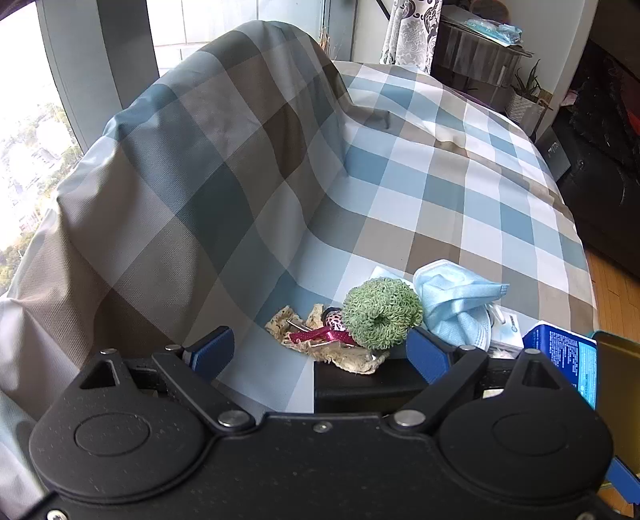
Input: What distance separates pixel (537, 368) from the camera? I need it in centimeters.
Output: 7.5 cm
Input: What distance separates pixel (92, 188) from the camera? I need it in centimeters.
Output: 13.1 cm
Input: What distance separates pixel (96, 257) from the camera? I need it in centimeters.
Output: 13.8 cm
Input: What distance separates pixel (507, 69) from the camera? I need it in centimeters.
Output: 64.6 cm
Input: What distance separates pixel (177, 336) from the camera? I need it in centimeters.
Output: 18.0 cm
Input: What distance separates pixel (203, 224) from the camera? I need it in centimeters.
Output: 19.7 cm
